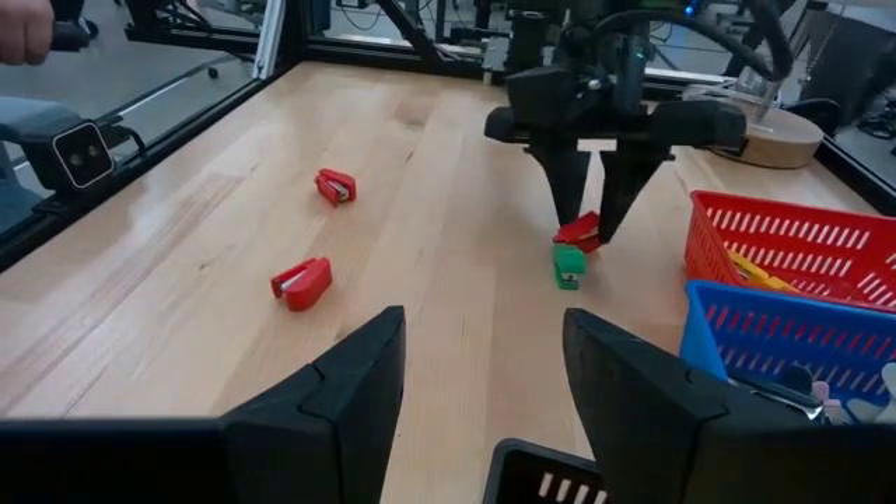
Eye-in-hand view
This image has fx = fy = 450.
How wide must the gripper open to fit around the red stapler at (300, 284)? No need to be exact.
Just about 0.03 m.
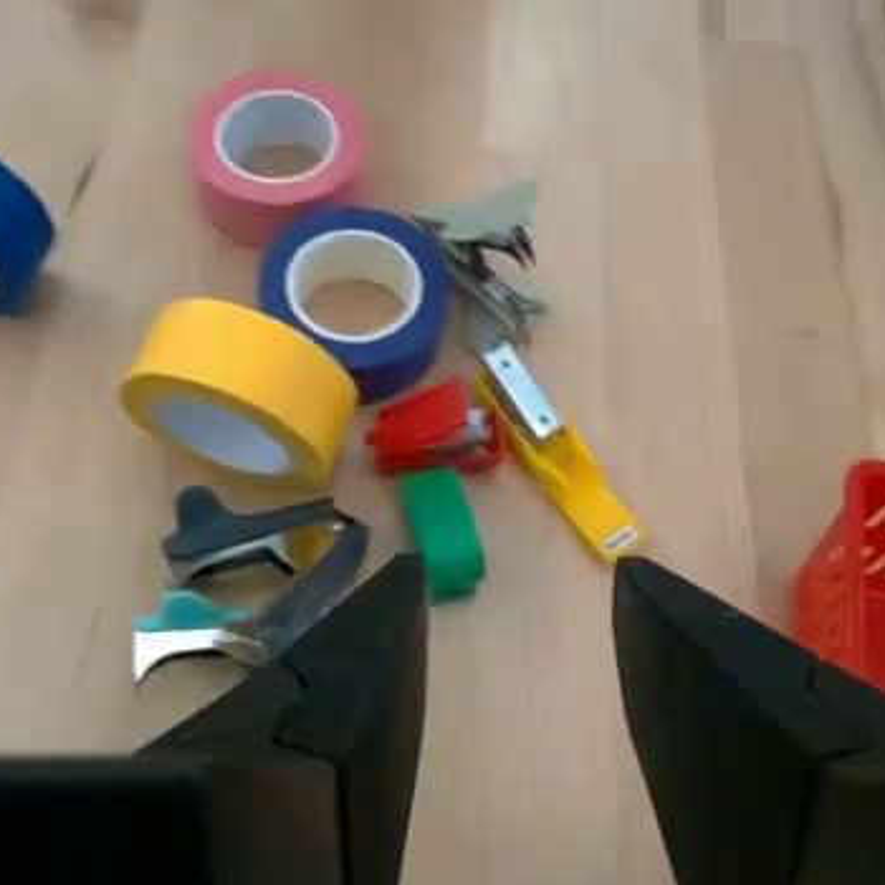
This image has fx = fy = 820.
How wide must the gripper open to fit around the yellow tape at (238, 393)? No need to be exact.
Just about 0.06 m.
